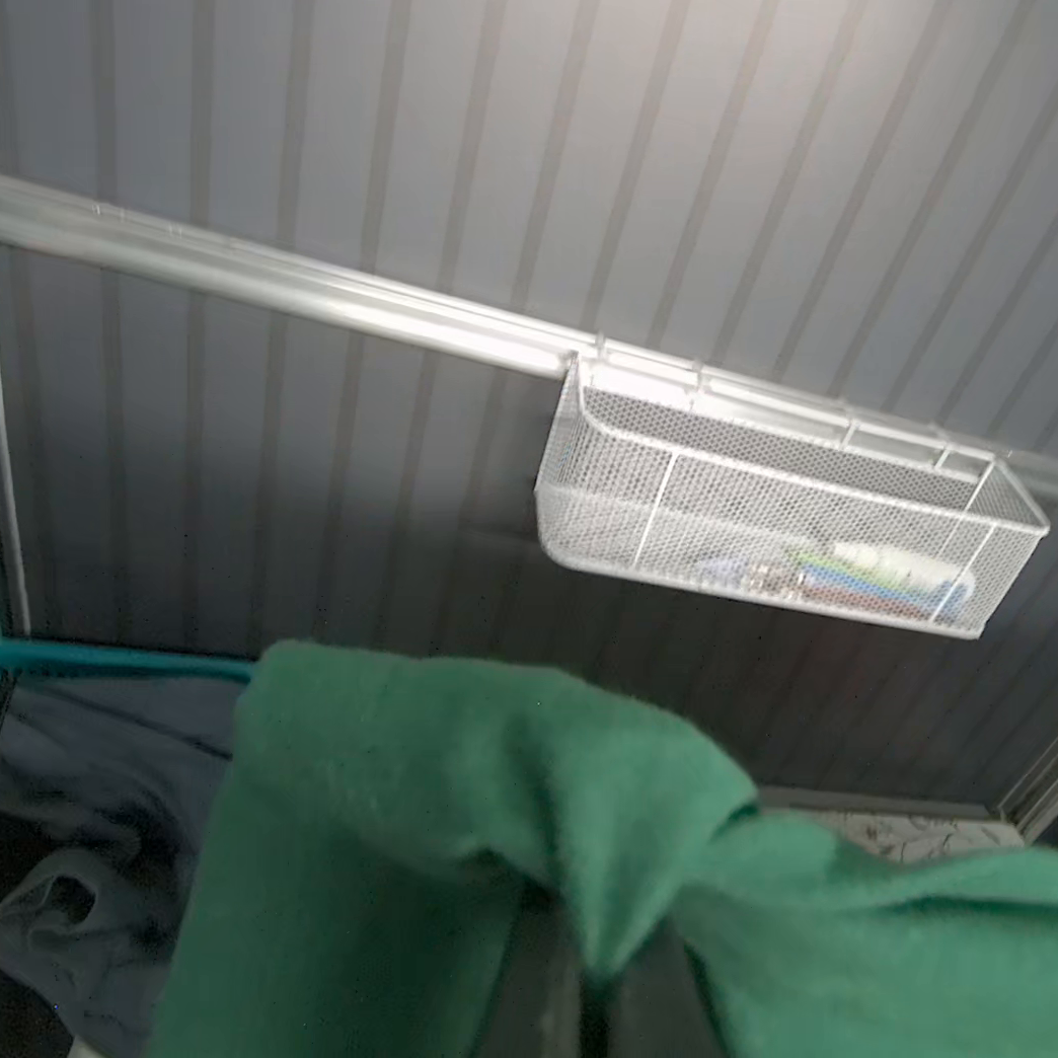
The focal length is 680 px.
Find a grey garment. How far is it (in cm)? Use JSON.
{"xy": [109, 755], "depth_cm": 50.9}
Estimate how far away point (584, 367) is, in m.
0.529
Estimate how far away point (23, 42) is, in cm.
41.4
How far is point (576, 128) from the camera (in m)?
0.470
